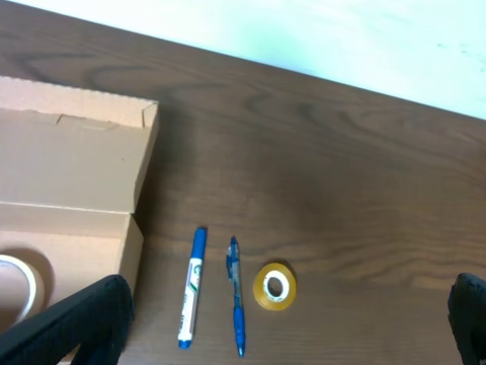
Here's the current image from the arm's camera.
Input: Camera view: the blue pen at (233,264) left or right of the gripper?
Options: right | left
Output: left
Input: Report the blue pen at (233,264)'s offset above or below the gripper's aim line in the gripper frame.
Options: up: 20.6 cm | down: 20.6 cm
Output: down: 20.6 cm
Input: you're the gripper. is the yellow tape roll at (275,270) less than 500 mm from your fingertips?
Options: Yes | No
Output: Yes
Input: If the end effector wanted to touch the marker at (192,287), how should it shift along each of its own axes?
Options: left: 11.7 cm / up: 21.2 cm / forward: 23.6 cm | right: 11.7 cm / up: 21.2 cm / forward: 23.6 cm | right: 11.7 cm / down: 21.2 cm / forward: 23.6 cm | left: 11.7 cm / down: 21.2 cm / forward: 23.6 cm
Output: left: 11.7 cm / down: 21.2 cm / forward: 23.6 cm
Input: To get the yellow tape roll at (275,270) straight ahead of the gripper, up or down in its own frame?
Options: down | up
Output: down
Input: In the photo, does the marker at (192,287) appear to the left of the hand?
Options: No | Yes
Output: Yes
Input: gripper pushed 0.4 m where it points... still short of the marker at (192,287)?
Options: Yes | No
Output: No
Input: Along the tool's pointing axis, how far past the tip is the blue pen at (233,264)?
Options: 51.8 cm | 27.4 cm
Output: 27.4 cm
